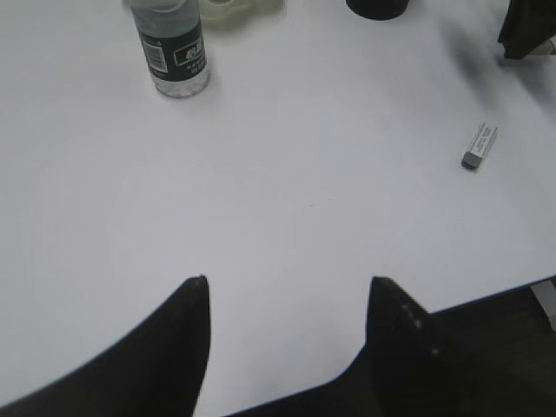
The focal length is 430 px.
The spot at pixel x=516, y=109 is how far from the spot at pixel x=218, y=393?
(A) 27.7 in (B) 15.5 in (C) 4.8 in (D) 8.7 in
B
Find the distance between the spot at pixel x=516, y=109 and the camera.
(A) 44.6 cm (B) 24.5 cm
A
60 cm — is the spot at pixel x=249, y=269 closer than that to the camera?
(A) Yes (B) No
A
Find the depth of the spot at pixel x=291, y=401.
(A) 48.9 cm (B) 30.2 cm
B
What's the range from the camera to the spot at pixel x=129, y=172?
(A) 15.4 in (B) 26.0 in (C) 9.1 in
A
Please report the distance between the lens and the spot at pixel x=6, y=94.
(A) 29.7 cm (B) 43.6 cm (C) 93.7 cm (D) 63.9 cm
B
